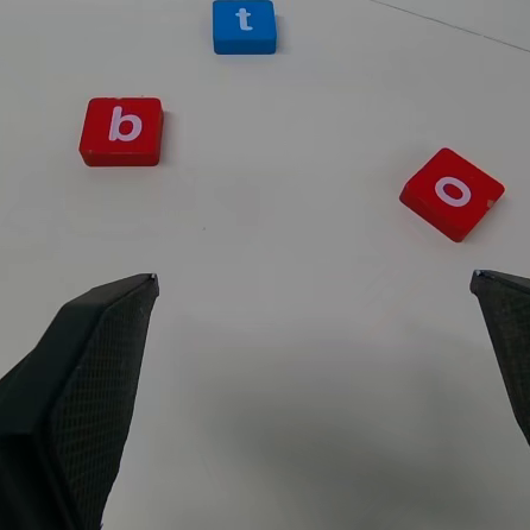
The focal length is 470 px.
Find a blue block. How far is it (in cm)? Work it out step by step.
Position in the image: (244, 21)
Opposite edges: (213, 27), (276, 27)
Apparent span = 276 - 213 = 63 px
True span: about 3.1 cm
Depth = focal length * true span / apparent span = 470 * 3.1 / 63 = 23.1 cm
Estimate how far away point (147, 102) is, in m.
0.203
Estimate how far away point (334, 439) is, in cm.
12.3
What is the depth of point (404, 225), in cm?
19.2
